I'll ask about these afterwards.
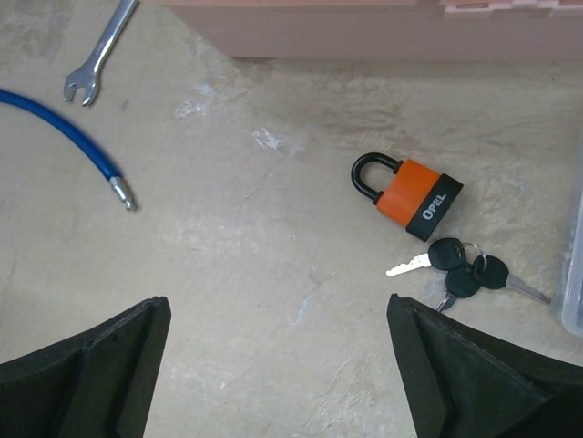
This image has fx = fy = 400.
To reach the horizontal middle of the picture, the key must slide left.
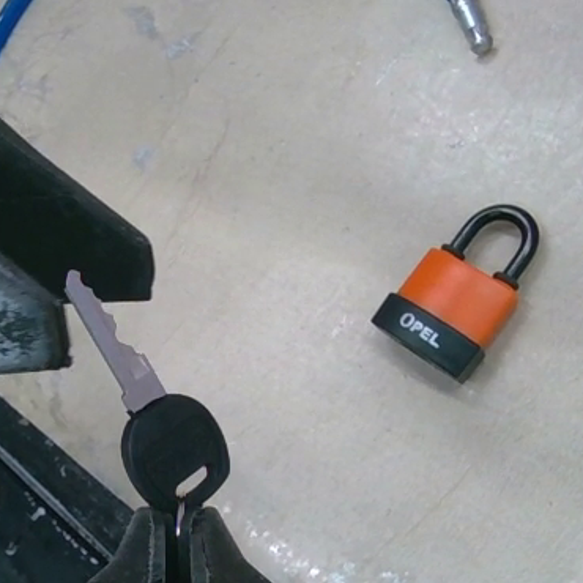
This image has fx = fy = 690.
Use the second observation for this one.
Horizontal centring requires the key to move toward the right.
